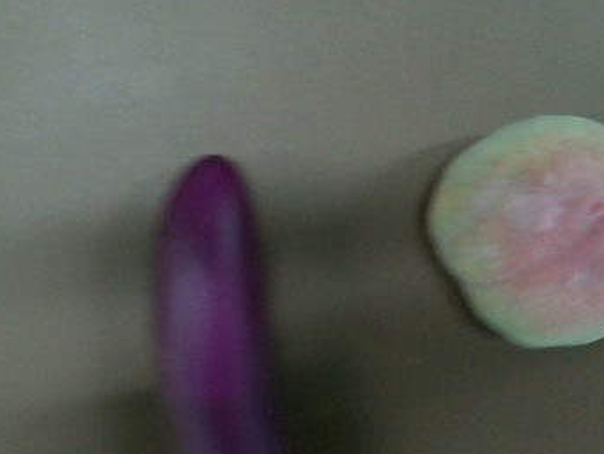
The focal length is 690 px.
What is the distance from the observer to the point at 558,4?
0.273 metres

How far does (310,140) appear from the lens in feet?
0.860

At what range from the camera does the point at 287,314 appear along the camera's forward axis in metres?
0.268

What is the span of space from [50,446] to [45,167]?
0.353 feet

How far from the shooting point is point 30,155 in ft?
0.800

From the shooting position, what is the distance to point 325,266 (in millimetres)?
269

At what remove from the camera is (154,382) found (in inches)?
10.25

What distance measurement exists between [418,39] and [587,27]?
0.216ft

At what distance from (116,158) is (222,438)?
4.25 inches

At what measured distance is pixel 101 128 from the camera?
0.812 ft

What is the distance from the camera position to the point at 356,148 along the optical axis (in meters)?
0.266

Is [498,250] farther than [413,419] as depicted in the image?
No

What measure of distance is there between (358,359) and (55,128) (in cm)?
14.6

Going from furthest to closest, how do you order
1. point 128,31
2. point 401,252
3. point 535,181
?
point 401,252 → point 128,31 → point 535,181

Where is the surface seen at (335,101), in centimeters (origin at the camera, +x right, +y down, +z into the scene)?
(1.2, -4.6, 26.2)

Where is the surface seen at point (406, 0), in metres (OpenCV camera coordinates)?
(0.038, -0.083, 0.263)

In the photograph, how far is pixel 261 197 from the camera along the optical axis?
0.856 feet

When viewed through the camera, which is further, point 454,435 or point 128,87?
point 454,435

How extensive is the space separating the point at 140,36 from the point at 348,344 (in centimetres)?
14.1

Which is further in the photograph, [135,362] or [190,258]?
[135,362]

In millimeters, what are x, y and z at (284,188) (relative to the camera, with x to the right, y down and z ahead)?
(-7, -14, 262)

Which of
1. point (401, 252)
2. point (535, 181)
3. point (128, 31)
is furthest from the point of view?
point (401, 252)

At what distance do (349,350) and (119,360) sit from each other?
0.091m
